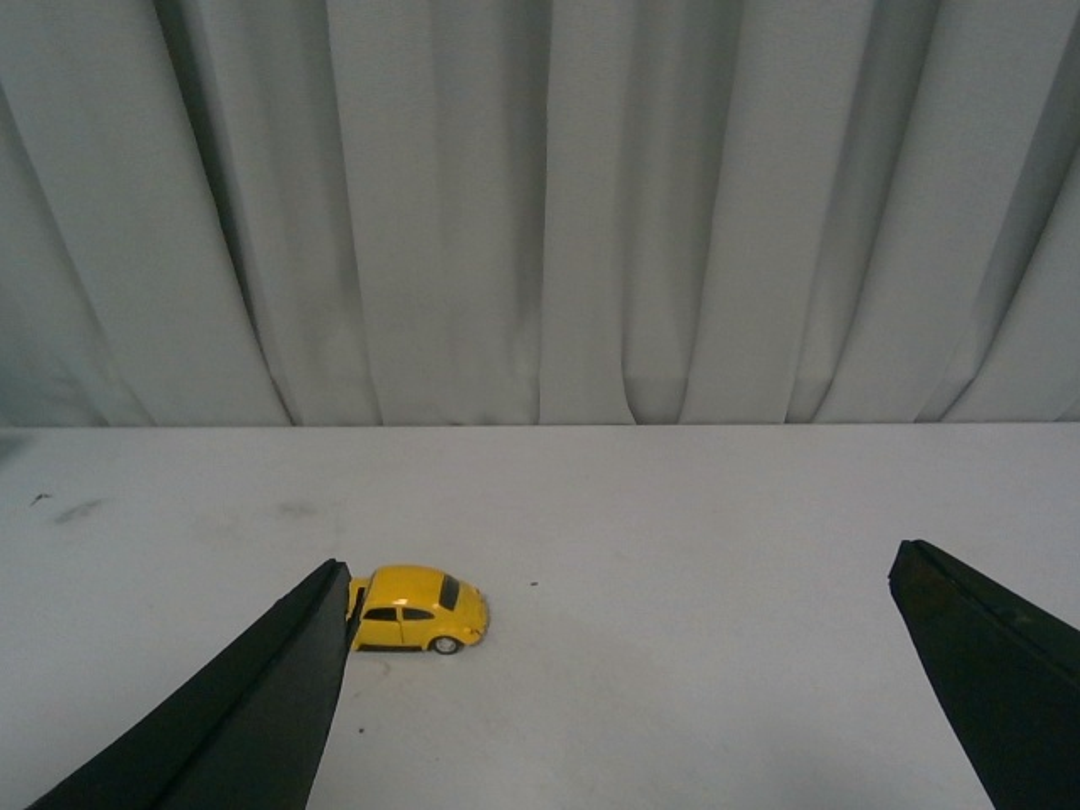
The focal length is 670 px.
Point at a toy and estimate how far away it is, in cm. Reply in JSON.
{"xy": [410, 606], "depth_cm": 36.6}
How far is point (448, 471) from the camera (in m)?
0.572
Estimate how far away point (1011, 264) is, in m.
0.473
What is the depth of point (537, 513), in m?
0.523
